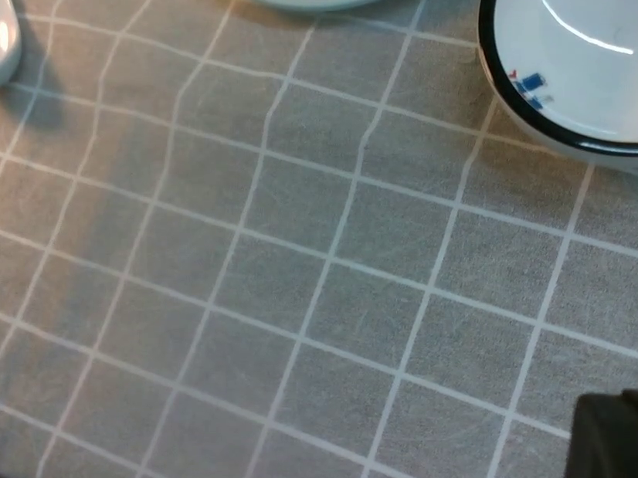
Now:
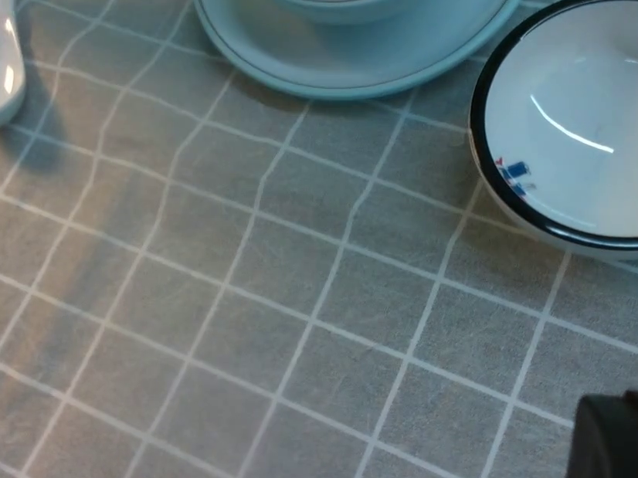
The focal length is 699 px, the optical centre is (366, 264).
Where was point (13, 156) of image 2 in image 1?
[17, 115]
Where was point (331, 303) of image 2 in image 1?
[348, 238]
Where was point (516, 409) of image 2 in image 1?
[543, 332]
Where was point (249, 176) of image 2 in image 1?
[254, 115]
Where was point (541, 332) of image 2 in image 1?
[566, 251]
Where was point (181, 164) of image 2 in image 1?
[184, 108]
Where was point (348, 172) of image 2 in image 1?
[355, 102]
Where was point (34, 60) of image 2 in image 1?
[27, 14]
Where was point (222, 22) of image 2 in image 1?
out of view
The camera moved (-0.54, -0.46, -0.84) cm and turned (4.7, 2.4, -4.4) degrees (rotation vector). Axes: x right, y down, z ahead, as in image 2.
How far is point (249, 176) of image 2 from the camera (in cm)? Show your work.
Match in image 1: (254, 115)
Lens distortion: small
Corrected for the turn = (254, 115) rotated by (-4.7, -2.4, 4.4) degrees = (235, 164)
Shift in x = 235 - 249 = -14 px
Pixels from centre = 235 - 366 = -131 px
Depth = (focal length · move right - pixels from centre · move ahead) / shift = (699 · (-0.54) - (-131) · (-0.84)) / (-14) = (-377.46 - 110.04) / (-14) = -487.5 / (-14) = 34.8 cm
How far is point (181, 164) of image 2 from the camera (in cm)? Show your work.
Match in image 1: (184, 108)
Lens distortion: small
Corrected for the turn = (184, 108) rotated by (-4.7, -2.4, 4.4) degrees = (166, 151)
Shift in x = 166 - 181 = -15 px
Pixels from centre = 166 - 366 = -200 px
Depth = (focal length · move right - pixels from centre · move ahead) / shift = (699 · (-0.54) - (-200) · (-0.84)) / (-15) = (-377.46 - 168) / (-15) = -545.46 / (-15) = 36.4 cm
